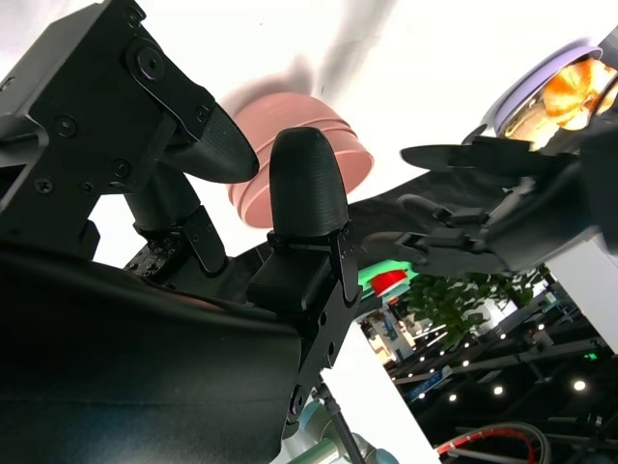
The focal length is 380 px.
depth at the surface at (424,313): 418.6 centimetres
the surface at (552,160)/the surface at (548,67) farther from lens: The surface at (548,67)
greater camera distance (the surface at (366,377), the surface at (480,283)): The surface at (480,283)
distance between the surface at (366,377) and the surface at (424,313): 230.7 centimetres
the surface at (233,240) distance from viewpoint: 54.8 centimetres
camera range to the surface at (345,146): 28.4 centimetres
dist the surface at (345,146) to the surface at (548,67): 48.8 centimetres
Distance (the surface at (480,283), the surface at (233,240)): 415.9 centimetres
